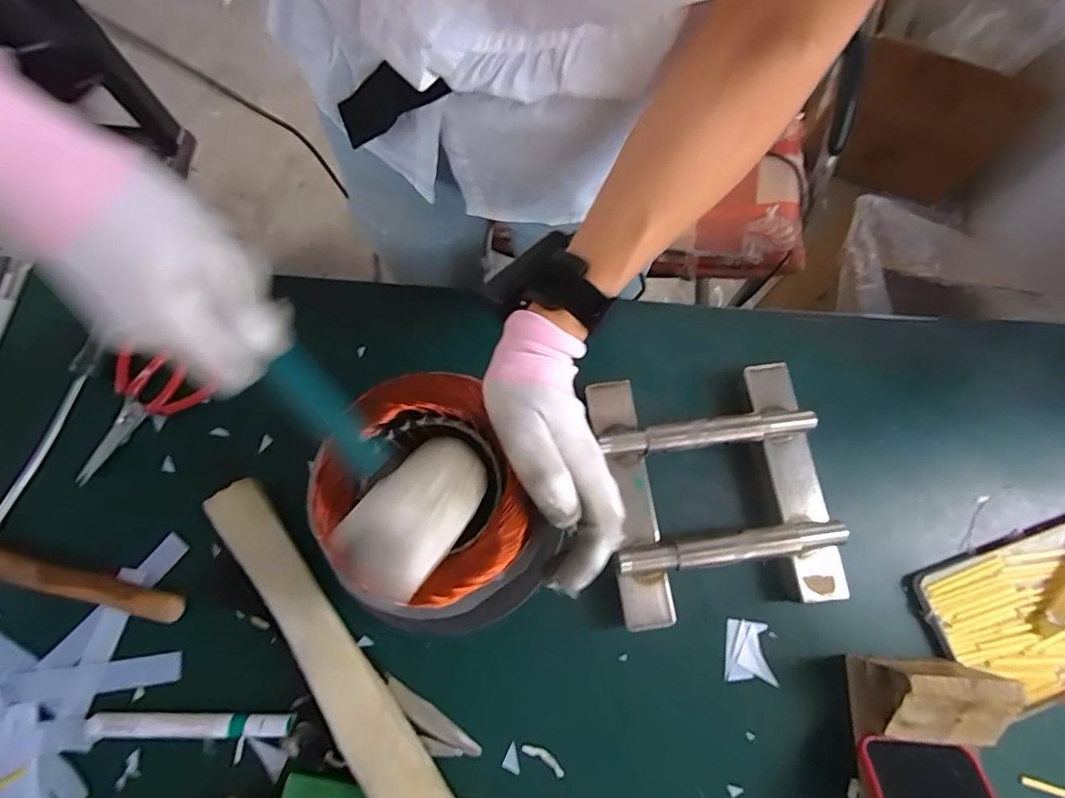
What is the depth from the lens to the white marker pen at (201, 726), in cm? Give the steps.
Opposite edges: (84, 726), (290, 726)
Physical size parallel to the image plane ≈ 15.1 cm
Size in pixels = 290 − 84 = 206 px
Focal length ≈ 510 px
Distance from the camera = focal length × physical size / size in pixels = 510 × 15.1 / 206 = 37.4 cm
